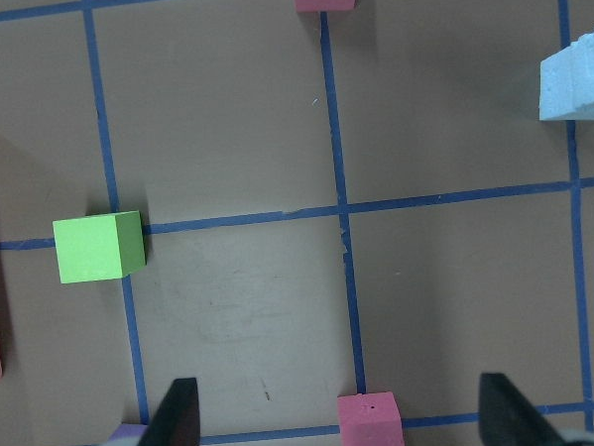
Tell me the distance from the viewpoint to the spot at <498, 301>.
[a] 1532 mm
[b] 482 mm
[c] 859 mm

[b]

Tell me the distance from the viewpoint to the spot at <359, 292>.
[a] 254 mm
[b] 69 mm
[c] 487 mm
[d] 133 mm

[c]

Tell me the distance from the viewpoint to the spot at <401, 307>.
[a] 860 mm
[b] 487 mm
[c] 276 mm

[b]

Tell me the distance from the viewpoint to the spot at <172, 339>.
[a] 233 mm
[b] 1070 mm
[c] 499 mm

[c]

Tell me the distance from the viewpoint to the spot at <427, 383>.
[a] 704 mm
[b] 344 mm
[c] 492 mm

[c]

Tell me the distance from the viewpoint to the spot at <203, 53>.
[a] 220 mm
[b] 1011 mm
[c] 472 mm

[c]

